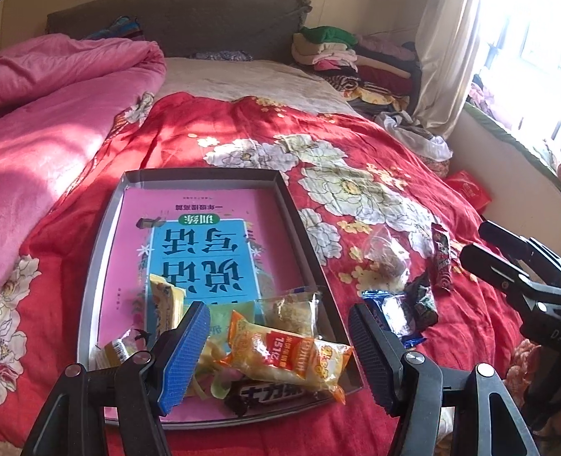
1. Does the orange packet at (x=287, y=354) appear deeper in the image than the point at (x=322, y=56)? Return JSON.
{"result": false}
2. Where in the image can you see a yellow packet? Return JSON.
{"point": [164, 304]}
